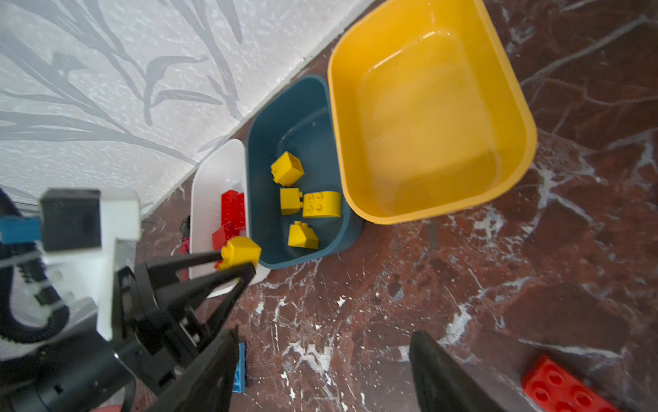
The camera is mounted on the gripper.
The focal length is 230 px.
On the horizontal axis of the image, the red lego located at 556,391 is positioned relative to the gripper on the right.
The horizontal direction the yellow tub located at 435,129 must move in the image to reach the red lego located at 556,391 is right.
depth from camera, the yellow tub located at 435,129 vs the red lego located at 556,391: farther
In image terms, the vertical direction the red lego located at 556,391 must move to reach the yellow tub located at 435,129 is up.
